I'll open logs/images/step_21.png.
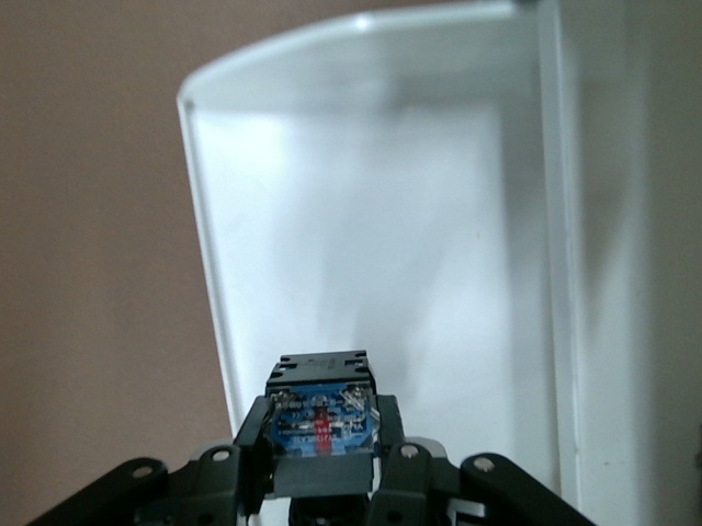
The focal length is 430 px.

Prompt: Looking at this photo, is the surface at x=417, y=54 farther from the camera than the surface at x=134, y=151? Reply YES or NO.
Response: NO

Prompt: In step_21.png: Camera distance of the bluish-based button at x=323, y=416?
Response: 13.4 centimetres

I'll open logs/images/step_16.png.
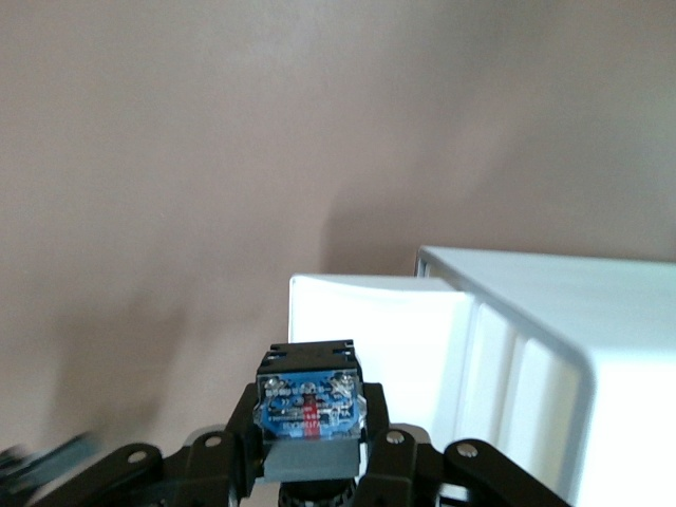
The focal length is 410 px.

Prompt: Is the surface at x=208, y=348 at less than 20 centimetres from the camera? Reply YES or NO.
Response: NO

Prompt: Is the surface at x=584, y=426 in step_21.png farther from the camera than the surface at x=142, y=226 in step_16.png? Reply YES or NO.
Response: NO

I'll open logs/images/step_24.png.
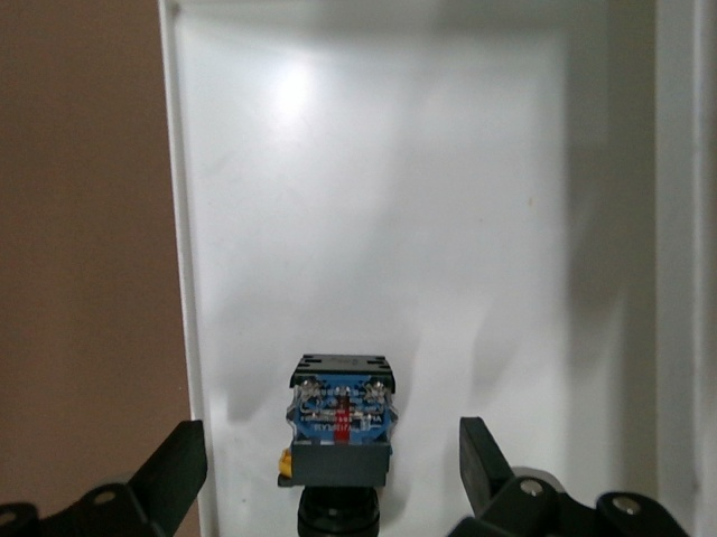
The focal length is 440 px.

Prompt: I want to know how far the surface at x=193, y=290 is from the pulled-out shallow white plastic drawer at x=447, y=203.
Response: 13.4 centimetres

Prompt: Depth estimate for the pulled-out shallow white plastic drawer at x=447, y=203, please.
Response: 21.1 centimetres

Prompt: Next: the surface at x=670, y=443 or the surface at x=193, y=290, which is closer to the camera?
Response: the surface at x=670, y=443

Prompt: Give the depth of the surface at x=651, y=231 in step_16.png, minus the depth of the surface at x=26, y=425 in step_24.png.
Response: 22.2 centimetres

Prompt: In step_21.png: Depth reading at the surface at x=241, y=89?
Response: 24.1 centimetres

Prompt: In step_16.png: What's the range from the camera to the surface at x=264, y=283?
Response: 44.1 centimetres

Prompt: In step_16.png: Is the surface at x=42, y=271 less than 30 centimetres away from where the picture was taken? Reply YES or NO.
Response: NO

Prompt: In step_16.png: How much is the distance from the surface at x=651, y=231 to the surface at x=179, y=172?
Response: 52.4 centimetres

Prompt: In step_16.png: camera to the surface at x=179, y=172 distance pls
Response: 40.9 centimetres

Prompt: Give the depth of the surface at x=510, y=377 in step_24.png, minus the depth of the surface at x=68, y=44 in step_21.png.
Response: -5.4 centimetres

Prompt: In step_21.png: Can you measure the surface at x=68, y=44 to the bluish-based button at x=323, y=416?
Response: 28.8 centimetres

